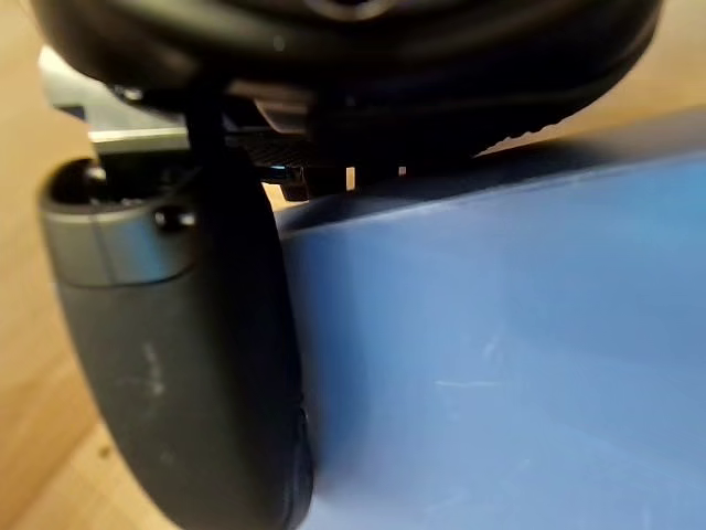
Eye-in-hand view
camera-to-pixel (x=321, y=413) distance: 7 cm
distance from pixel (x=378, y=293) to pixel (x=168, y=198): 4 cm
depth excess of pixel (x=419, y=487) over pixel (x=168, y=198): 3 cm
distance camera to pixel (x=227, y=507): 6 cm
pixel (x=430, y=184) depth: 6 cm
